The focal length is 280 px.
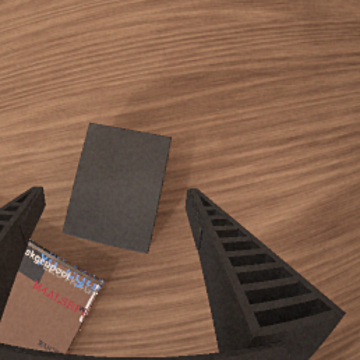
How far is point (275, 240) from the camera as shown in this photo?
8.56 inches

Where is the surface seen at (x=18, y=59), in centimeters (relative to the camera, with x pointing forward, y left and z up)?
(22.3, 15.3, 11.5)

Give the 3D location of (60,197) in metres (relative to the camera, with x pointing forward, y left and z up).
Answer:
(0.209, 0.093, -0.015)

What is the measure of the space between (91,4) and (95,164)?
0.182 metres

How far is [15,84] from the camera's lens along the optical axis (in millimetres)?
219

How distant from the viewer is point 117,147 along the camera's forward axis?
0.175m

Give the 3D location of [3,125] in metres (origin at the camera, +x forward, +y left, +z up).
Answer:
(0.213, 0.155, 0.046)

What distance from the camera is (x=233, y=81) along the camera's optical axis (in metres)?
0.235

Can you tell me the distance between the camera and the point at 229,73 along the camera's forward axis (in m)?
0.236

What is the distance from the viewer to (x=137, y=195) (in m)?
0.171

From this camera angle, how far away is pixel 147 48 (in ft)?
0.766

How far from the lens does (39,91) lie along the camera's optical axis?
0.722 feet

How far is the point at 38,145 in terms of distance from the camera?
8.39 inches
